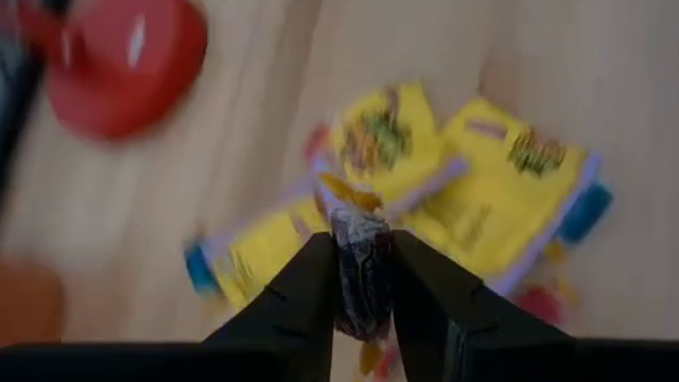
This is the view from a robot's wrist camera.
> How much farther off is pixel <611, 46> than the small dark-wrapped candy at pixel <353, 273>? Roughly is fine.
by 12 centimeters
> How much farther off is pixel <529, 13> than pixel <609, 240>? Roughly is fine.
by 4 centimeters
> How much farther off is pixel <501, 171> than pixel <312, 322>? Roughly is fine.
by 15 centimeters
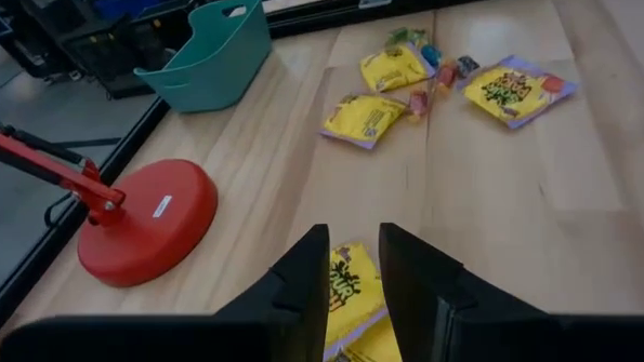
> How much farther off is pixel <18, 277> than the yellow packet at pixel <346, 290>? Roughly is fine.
by 11 centimeters
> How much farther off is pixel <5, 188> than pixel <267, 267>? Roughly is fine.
by 200 centimeters
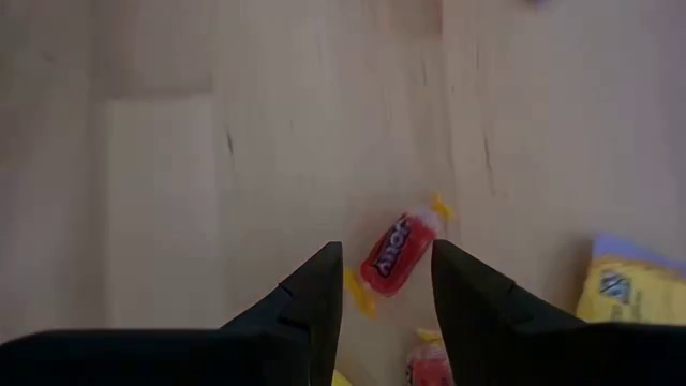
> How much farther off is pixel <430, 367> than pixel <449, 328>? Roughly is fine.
by 4 centimeters
